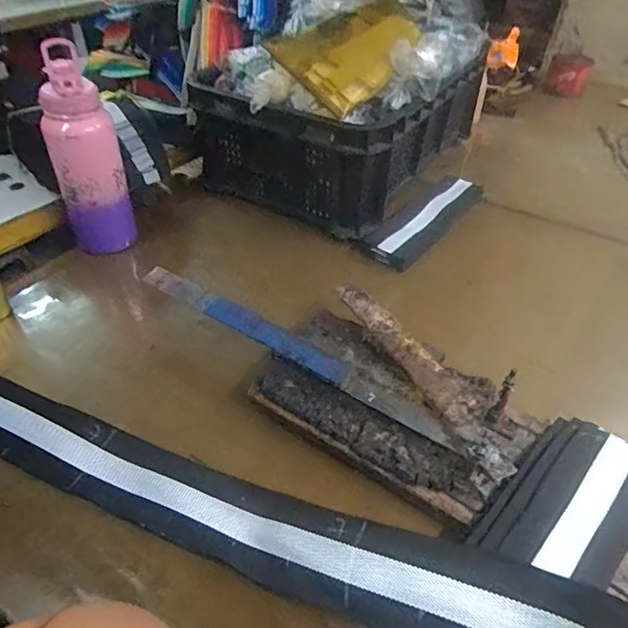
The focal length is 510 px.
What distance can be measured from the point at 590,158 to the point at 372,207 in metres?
0.613

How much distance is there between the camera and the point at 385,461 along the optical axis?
0.483 metres

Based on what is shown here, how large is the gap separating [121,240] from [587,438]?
702 millimetres

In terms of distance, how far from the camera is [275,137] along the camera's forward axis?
80.2 cm

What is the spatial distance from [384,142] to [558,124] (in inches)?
30.34

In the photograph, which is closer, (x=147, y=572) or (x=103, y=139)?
(x=147, y=572)

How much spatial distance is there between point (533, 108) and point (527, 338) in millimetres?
945

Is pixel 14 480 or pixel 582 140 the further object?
pixel 582 140

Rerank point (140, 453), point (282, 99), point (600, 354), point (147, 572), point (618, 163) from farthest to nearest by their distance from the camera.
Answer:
1. point (618, 163)
2. point (282, 99)
3. point (600, 354)
4. point (140, 453)
5. point (147, 572)

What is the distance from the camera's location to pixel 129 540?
462 mm

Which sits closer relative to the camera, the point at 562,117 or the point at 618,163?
the point at 618,163

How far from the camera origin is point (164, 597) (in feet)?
1.374

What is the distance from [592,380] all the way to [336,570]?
0.413 metres

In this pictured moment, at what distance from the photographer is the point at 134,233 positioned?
82.6cm

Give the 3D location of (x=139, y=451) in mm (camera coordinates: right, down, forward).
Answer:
(-177, 140, 514)

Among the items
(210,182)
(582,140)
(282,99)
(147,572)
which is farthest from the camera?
(582,140)

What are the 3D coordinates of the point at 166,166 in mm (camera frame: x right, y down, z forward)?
(-250, -250, 854)

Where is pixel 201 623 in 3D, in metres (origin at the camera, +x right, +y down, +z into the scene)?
(-0.090, 0.247, 0.405)

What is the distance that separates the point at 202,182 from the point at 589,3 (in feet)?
4.416

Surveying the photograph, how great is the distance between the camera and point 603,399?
1.964 ft

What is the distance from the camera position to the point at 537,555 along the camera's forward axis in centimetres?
40.8

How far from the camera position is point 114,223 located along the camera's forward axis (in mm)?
781

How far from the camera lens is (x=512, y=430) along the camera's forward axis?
0.516m
